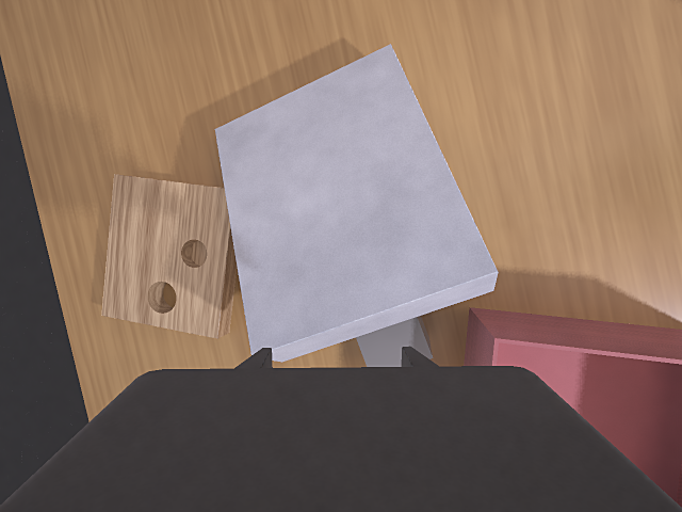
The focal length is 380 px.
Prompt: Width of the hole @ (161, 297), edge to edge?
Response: about 0.028m

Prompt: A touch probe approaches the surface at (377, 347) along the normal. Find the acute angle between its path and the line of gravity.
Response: about 0°

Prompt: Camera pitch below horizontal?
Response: about 79°

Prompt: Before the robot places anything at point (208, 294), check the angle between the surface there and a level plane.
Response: about 0°

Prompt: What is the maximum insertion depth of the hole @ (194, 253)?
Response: about 0.014m

